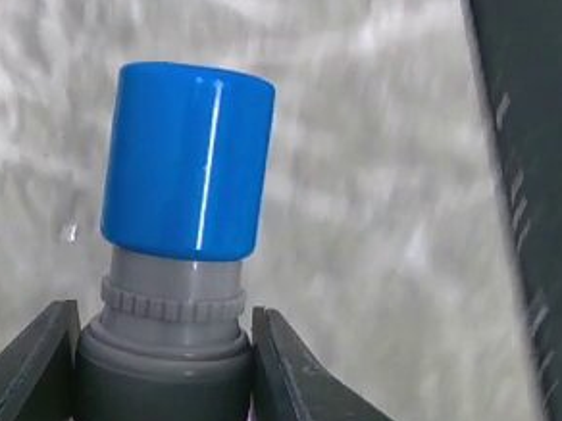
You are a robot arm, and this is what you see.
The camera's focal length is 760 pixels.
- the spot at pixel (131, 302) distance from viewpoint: 4.7 in
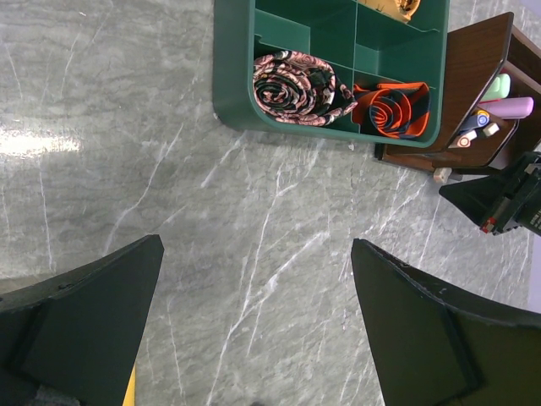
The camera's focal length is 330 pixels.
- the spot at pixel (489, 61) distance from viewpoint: 12.5 in
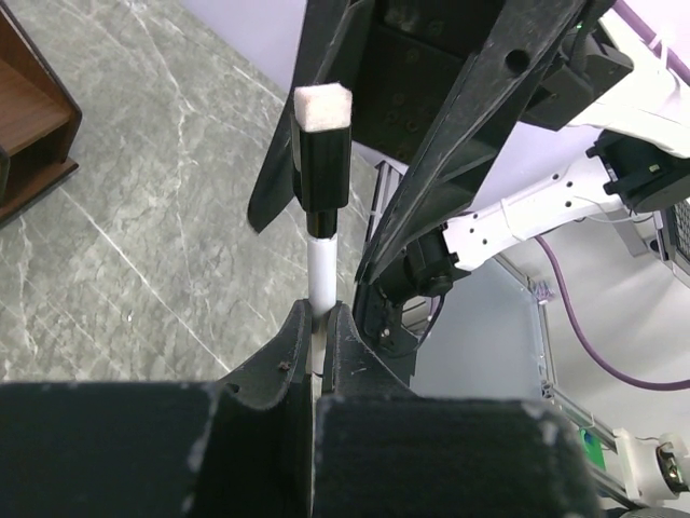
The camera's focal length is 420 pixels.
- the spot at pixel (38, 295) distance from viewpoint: 14.1 in
